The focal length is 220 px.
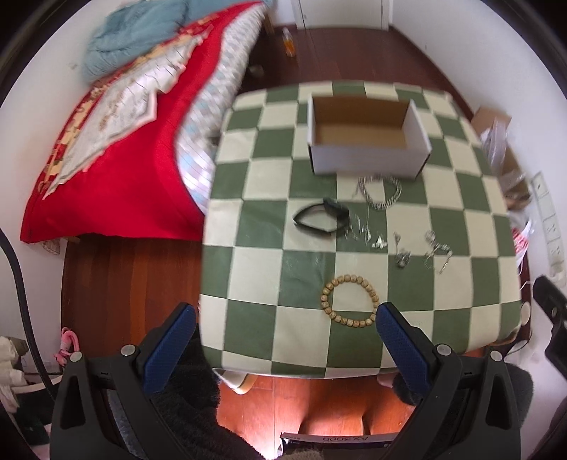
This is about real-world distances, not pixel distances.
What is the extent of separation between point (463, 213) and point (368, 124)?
231 mm

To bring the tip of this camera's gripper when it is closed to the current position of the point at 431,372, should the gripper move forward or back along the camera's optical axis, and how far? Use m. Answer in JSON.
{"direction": "back", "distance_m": 0.076}

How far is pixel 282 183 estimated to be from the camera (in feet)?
1.102

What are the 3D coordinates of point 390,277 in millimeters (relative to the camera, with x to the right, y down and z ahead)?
(143, 50, 267)

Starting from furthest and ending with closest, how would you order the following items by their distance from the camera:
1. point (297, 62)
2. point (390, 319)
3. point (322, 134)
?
point (297, 62) > point (322, 134) > point (390, 319)

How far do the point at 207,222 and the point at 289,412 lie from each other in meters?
0.693

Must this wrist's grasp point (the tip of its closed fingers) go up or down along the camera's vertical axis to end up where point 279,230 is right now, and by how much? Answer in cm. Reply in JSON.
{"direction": "up", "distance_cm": 4.8}

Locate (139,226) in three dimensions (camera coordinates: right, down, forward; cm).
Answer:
(-45.9, -4.3, 57.3)

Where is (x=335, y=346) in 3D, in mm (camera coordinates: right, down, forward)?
(65, 139, 255)

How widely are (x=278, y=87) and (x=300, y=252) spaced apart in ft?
3.823

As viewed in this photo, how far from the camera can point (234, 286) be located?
303 millimetres

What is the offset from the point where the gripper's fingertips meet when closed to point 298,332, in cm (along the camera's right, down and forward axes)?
(1.8, 8.7, 13.9)

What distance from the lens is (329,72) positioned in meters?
1.017

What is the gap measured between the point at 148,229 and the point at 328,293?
584mm

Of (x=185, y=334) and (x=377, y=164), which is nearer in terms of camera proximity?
(x=185, y=334)

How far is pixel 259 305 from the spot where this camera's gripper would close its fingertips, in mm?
172

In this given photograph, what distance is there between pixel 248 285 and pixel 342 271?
0.430 feet

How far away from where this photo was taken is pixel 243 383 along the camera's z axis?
0.352m

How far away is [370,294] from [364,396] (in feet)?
1.848

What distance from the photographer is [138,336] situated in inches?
29.98

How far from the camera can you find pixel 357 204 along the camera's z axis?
0.997ft

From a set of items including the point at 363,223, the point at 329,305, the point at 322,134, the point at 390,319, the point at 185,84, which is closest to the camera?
the point at 390,319

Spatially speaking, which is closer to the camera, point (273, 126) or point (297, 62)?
point (273, 126)

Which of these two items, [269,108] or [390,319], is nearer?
[390,319]

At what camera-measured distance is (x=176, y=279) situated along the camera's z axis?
799mm

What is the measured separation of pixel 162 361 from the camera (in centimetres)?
6.8

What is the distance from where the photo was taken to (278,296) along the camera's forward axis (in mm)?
288
